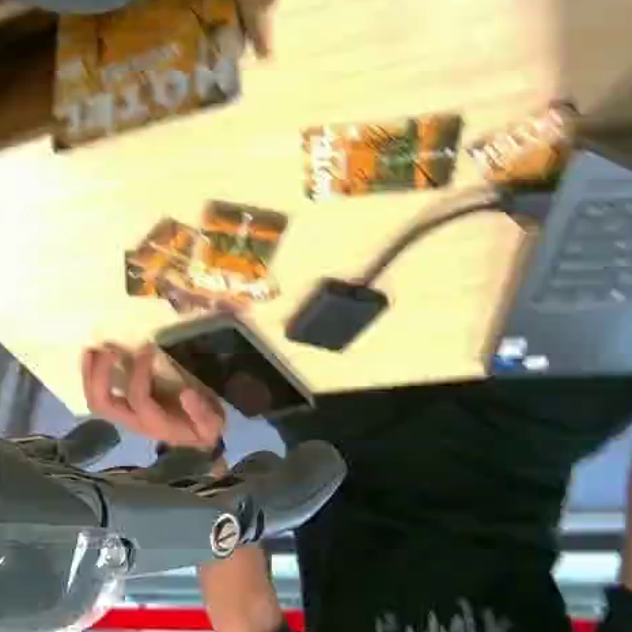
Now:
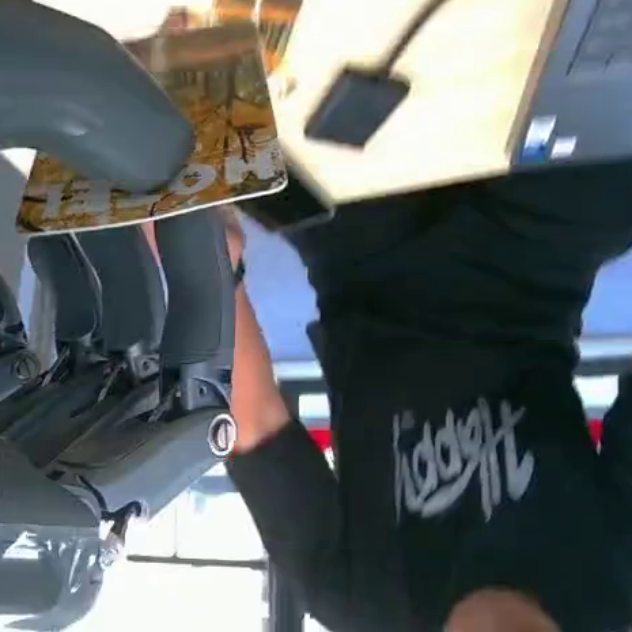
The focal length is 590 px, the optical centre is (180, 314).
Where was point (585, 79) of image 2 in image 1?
[553, 309]
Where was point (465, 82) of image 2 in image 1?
[440, 301]
